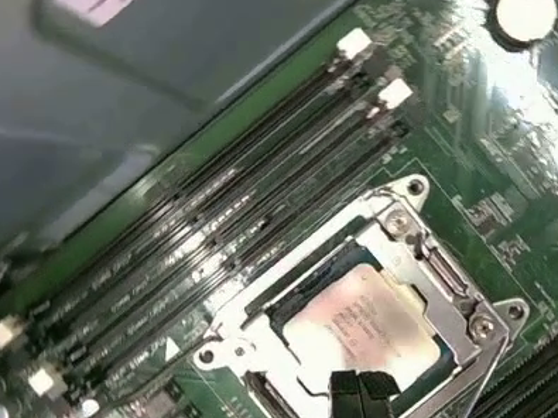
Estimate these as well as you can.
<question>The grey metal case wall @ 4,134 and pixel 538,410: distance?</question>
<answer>183 millimeters.</answer>
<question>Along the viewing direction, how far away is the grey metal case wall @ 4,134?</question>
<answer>109 millimeters.</answer>
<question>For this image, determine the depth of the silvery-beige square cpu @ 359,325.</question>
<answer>188 millimeters.</answer>
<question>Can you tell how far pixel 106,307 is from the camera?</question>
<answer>203 millimeters.</answer>
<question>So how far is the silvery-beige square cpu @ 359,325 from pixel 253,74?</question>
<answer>91 millimeters.</answer>
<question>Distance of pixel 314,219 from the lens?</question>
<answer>195 millimeters.</answer>
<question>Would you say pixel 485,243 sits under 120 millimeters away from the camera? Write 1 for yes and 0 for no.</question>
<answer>0</answer>
